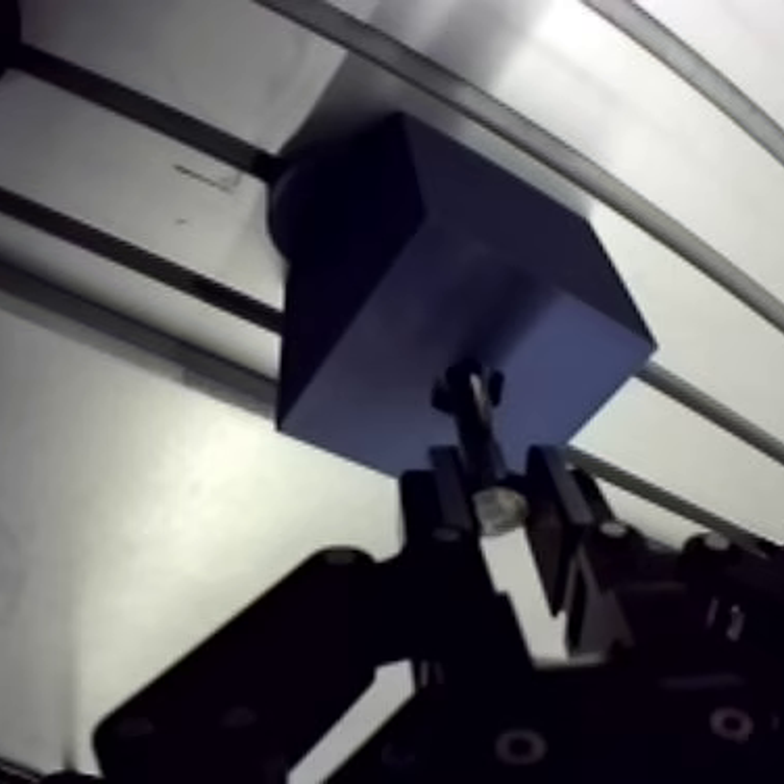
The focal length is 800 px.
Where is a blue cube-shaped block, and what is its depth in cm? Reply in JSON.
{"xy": [451, 270], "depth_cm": 18.3}
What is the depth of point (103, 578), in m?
0.349
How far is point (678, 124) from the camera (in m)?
0.229
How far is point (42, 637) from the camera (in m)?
0.380
